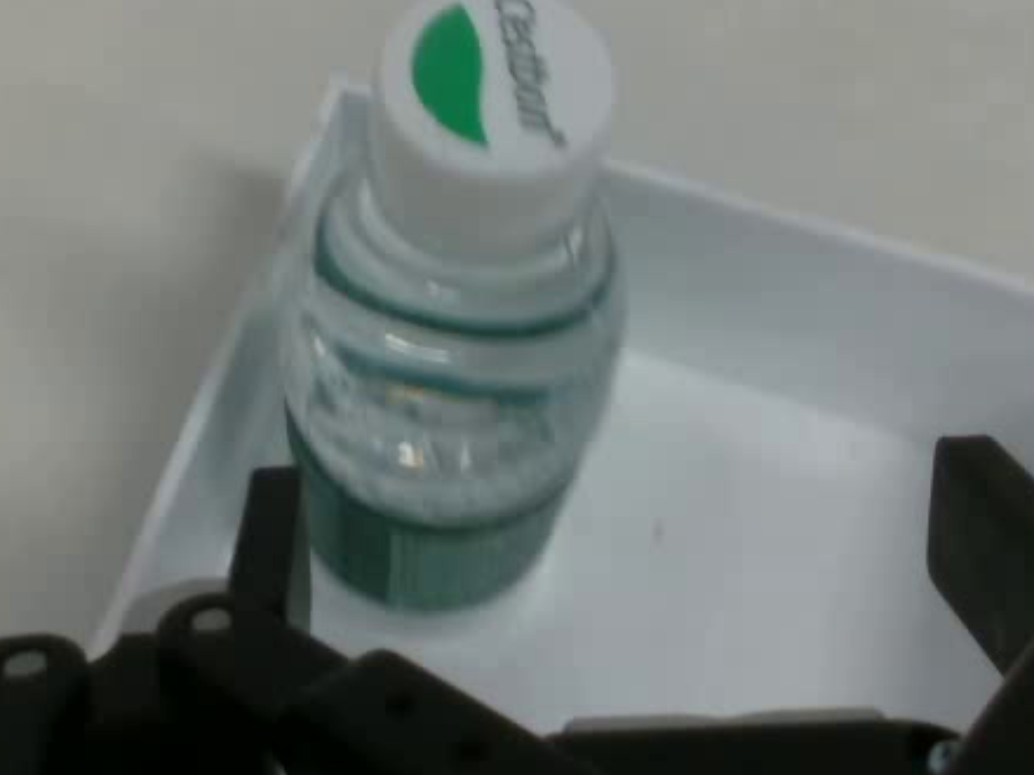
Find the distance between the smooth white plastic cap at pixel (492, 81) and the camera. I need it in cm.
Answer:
About 19.3 cm.
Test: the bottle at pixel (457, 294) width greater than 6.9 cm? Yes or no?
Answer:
No.
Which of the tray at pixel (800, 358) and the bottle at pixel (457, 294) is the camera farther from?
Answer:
The tray.
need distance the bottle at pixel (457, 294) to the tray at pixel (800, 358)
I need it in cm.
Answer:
About 17.1 cm.
